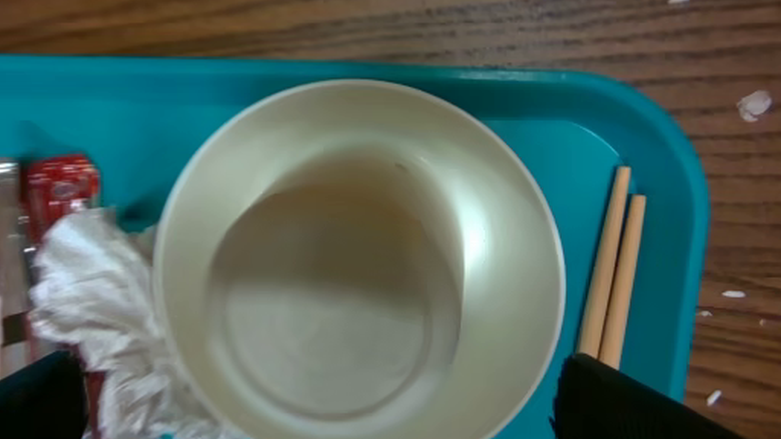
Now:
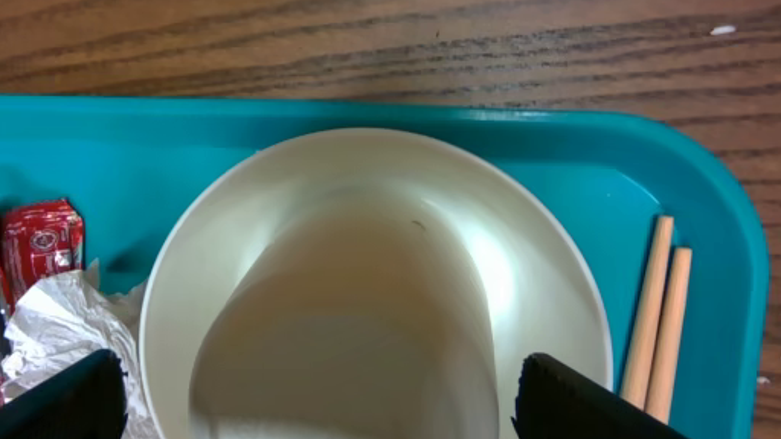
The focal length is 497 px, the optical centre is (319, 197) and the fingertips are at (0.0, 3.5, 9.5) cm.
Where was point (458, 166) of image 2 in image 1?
[439, 116]
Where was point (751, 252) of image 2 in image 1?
[694, 198]
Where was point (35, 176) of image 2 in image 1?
[54, 132]
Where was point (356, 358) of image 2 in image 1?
[342, 254]
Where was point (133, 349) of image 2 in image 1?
[148, 275]
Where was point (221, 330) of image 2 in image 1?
[229, 244]
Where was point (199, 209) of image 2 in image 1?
[210, 148]
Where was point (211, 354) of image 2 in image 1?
[222, 255]
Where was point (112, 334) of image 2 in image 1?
[128, 264]
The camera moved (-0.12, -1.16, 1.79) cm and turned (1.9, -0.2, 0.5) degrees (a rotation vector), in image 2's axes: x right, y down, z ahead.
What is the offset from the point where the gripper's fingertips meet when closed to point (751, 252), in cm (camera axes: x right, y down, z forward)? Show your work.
Match in image 1: (694, 198)
Lens distortion: small
Corrected for the turn = (694, 198) rotated by (-1.9, 0.2, -0.5) degrees = (697, 211)
Parallax in x = 697 - 751 = -54 px
Pixels from centre = 697 - 319 = 378 px
Depth = (focal length × move right - pixels from centre × move ahead) / parallax = (497 × (-0.12) - 378 × 1.79) / (-54) = (-59.64 - 676.62) / (-54) = -736.26 / (-54) = 13.6 cm
Right of the camera ≈ 12.0 cm
Down from the camera ≈ 1.5 cm
Offset = (right, down, depth) - fingertips = (12.0, 1.5, 13.6) - (0.0, 3.5, 9.5) = (12.0, -2.0, 4.1) cm
Between the fingers? no
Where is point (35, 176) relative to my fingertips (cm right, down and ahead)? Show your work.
Match in image 1: (54, 132)
Lens distortion: small
Corrected for the turn = (54, 132) rotated by (-1.9, 0.2, -0.5) degrees = (57, 151)
Parallax in y = 151 - 176 = -25 px
Pixels from centre = 151 - 197 = -46 px
Depth = (focal length × move down - pixels from centre × move ahead) / parallax = (497 × (-1.16) - (-46) × 1.79) / (-25) = (-576.52 - (-82.34)) / (-25) = -494.18 / (-25) = 19.8 cm
Right of the camera = (x - centre x) × depth / focal length = (35 - 319) × 19.8 / 497 = -11.3 cm
Down from the camera = (y - centre y) × depth / focal length = (176 - 197) × 19.8 / 497 = -0.8 cm
Offset = (right, down, depth) - fingertips = (-11.3, -0.8, 19.8) - (0.0, 3.5, 9.5) = (-11.3, -4.3, 10.3) cm
Between the fingers? no
